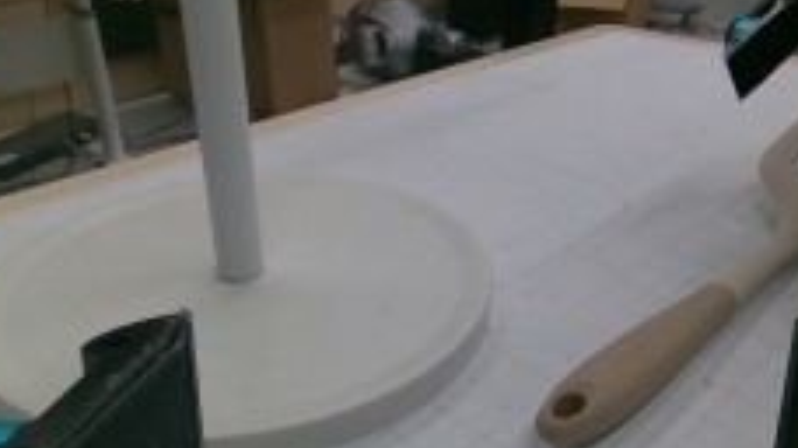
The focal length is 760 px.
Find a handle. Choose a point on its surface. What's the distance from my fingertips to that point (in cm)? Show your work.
Where the fingertips would meet: pixel (478, 372), depth ≈ 11.4 cm
Handle: pixel (628, 372), depth ≈ 25.4 cm
Ahead = object depth − fingertip depth = 25.4 − 11.4 = 14.0 cm
Right of the fingertips ≈ 6.2 cm
Down from the fingertips ≈ 0.9 cm
Straight-line distance = √(ahead² + right² + down²) = √(14.0² + 6.2² + 0.9²) = 15.3 cm
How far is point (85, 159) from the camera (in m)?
2.126
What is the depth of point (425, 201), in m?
0.378
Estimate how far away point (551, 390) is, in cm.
27.1
